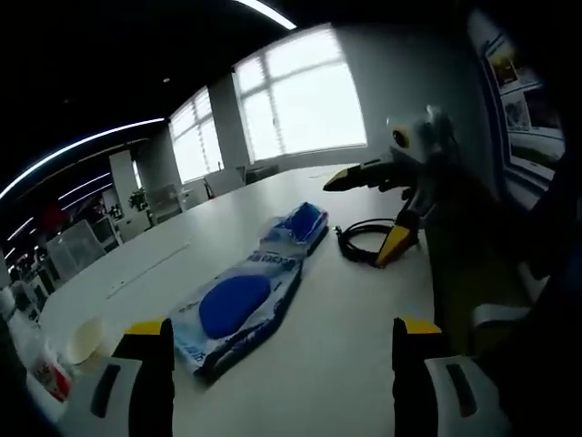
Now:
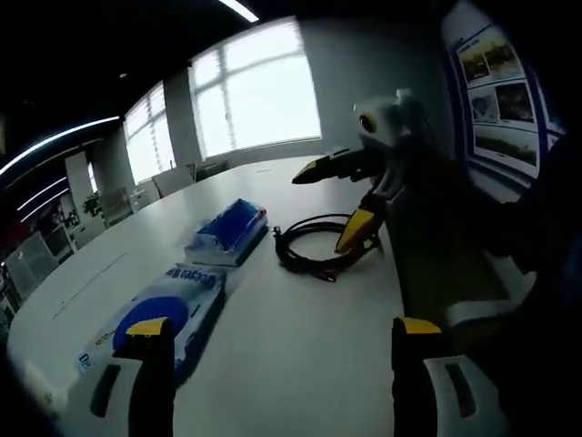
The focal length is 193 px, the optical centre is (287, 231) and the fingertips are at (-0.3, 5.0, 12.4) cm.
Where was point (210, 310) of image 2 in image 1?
[291, 286]
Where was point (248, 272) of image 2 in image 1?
[317, 260]
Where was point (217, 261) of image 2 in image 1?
[290, 251]
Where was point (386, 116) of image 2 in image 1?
[419, 133]
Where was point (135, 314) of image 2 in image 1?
[221, 289]
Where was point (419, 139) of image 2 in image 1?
[447, 157]
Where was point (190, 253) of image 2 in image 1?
[265, 244]
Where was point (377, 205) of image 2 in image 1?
[412, 221]
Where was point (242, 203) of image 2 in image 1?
[308, 206]
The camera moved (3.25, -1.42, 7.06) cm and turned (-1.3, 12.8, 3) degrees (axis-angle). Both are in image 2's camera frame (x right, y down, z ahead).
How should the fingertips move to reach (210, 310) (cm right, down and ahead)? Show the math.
Match in image 1: (291, 286)
Lens distortion: too large to triangulate
Depth by eye ≈ 17.7 cm
Right of the camera ≈ -8.0 cm
Down from the camera ≈ 8.2 cm
Offset = (right, down, depth) - fingertips = (-8.0, 8.2, 17.7) - (-0.3, 5.0, 12.4) = (-7.7, 3.2, 5.3) cm
Would the fingertips close on that exact spot? no
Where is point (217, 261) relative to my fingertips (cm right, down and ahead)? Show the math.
Match in image 1: (290, 251)
Lens distortion: too large to triangulate
Depth by eye ≈ 26.4 cm
Right of the camera ≈ -10.1 cm
Down from the camera ≈ 4.3 cm
Offset = (right, down, depth) - fingertips = (-10.1, 4.3, 26.4) - (-0.3, 5.0, 12.4) = (-9.8, -0.7, 14.0) cm
Would the fingertips close on that exact spot? no
